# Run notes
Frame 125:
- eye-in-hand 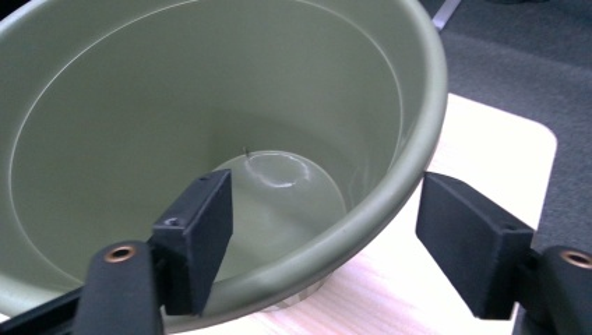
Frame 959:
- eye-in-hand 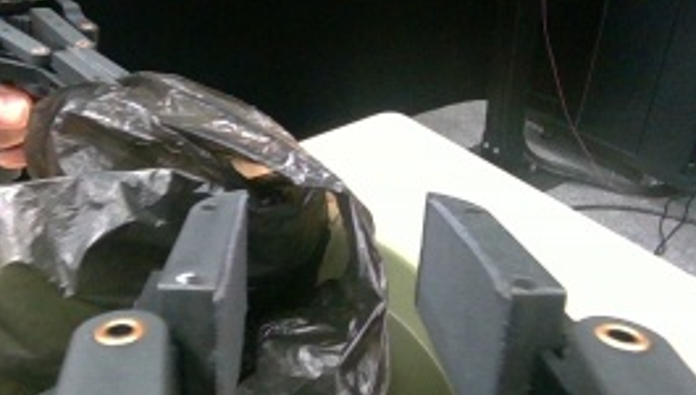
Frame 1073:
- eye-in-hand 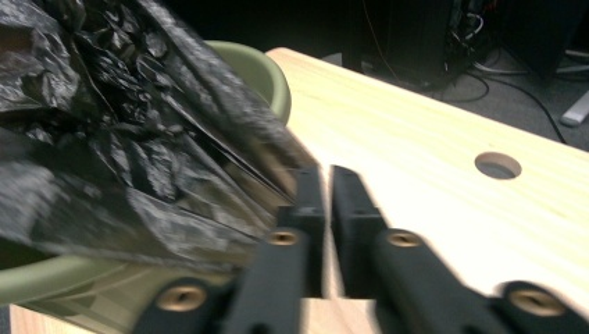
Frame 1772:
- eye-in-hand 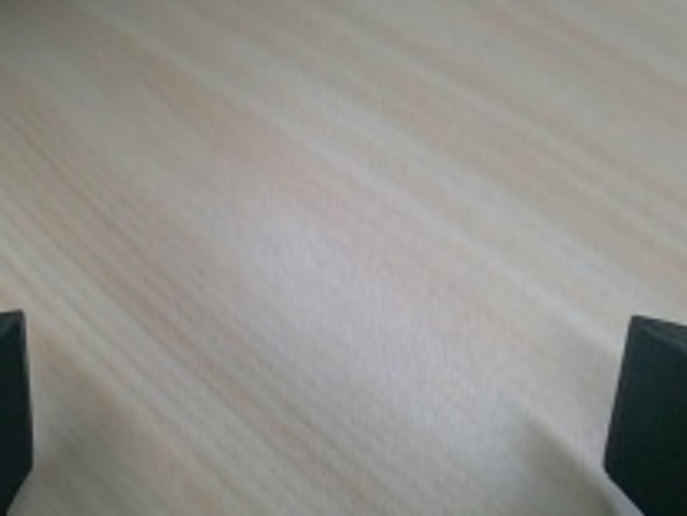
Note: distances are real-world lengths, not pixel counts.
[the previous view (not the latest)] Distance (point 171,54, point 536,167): 41.1cm
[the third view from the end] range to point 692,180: 163.1cm
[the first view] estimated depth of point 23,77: 16.9cm
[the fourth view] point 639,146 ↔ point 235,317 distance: 8.6cm
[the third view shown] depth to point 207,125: 13.8cm
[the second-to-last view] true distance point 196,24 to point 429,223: 115.3cm
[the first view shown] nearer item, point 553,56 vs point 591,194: point 591,194
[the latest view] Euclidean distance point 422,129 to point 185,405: 7.1cm
